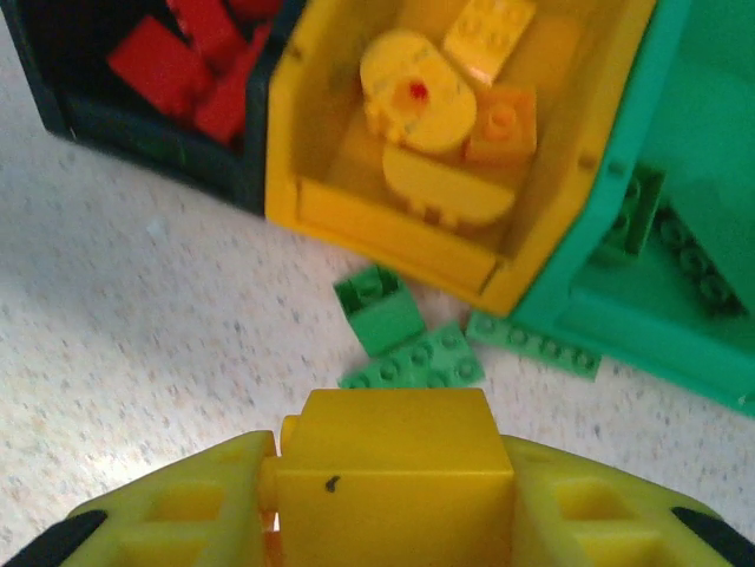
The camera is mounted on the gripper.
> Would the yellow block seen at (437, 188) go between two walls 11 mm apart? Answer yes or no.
no
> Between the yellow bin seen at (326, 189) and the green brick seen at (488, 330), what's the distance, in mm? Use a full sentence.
A straight line from the yellow bin seen at (326, 189) to the green brick seen at (488, 330) would be 99 mm long.
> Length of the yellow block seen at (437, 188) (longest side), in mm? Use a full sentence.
The estimate for the length of the yellow block seen at (437, 188) is 56 mm.
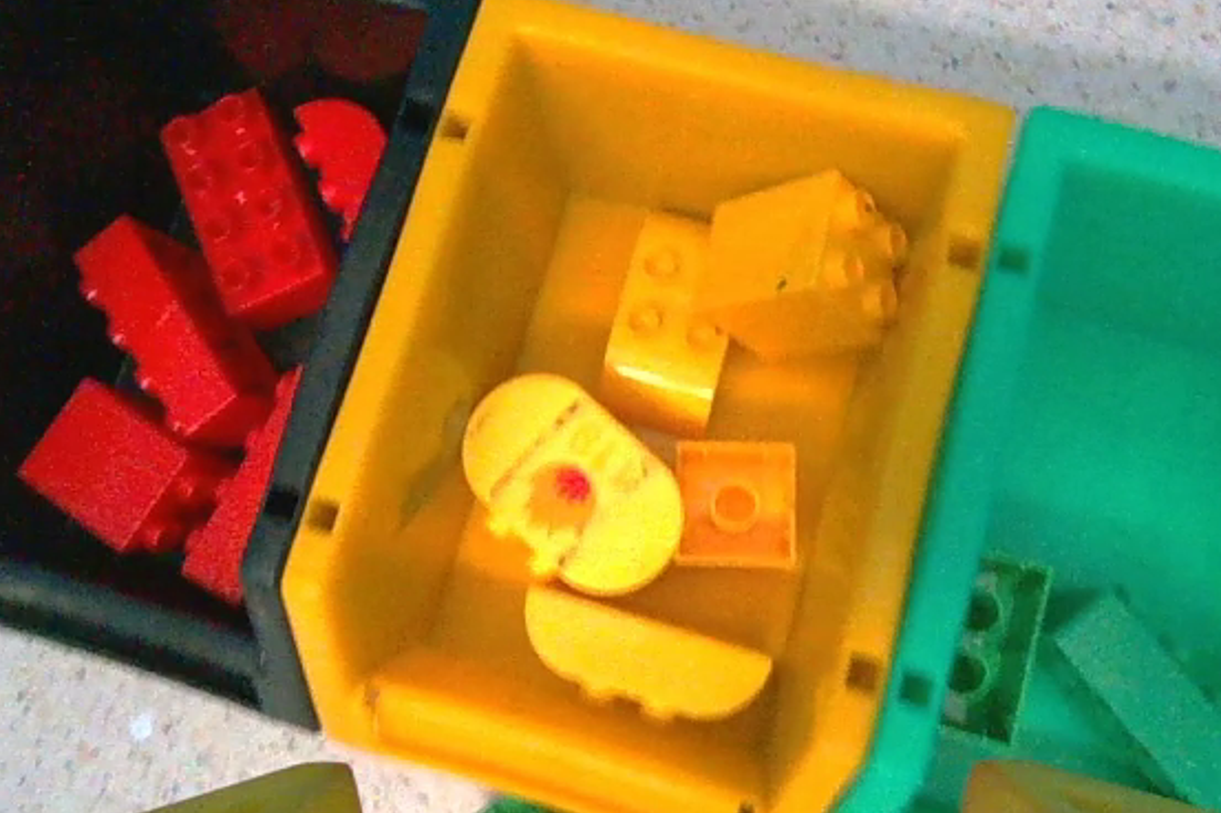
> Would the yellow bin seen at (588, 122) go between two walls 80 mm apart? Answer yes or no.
no
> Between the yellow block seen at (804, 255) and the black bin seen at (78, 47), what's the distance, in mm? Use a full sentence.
A straight line from the yellow block seen at (804, 255) to the black bin seen at (78, 47) would be 196 mm long.
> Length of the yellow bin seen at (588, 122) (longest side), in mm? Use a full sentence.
The estimate for the length of the yellow bin seen at (588, 122) is 179 mm.
